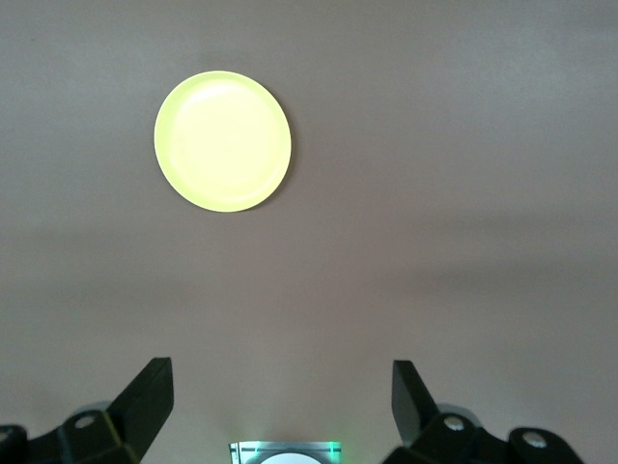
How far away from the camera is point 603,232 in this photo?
53.7 cm

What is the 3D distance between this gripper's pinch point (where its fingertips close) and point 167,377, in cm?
4.9

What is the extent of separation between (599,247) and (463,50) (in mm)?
349

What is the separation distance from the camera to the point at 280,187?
20.99 inches

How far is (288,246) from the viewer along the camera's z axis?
1.821 ft

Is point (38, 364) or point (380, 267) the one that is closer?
point (380, 267)

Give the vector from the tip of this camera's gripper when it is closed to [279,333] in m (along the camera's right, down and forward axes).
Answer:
(-0.040, 0.099, 0.428)

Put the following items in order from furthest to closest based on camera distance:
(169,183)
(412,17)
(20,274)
1. (20,274)
2. (169,183)
3. (412,17)

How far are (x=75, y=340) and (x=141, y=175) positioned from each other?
30.3cm

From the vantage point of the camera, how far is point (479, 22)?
1.549ft

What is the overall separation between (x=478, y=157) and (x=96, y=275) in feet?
1.948

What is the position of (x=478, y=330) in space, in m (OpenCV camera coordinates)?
(0.261, 0.151, 0.582)

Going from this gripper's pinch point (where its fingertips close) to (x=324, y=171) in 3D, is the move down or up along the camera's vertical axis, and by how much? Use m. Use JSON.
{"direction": "up", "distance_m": 0.147}

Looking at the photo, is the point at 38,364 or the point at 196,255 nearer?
the point at 196,255

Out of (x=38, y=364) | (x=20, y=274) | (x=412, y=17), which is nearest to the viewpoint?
(x=412, y=17)

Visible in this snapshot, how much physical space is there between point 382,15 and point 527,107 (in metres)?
0.228

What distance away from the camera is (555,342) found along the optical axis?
58.5 centimetres

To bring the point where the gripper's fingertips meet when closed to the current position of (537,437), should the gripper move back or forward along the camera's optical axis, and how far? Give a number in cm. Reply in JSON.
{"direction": "back", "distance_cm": 6.9}

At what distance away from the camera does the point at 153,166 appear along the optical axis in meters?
0.530

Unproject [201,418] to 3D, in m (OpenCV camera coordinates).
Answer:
(-0.189, 0.317, 0.637)

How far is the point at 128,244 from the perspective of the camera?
0.561 metres

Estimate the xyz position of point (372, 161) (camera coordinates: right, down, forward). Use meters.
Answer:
(0.085, -0.100, 0.521)

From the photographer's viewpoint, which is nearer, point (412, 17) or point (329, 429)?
point (412, 17)

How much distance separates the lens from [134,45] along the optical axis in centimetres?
48.9

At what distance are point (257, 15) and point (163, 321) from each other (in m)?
0.465

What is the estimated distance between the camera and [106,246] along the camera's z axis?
0.562m

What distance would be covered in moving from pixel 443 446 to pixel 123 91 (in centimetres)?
56.0
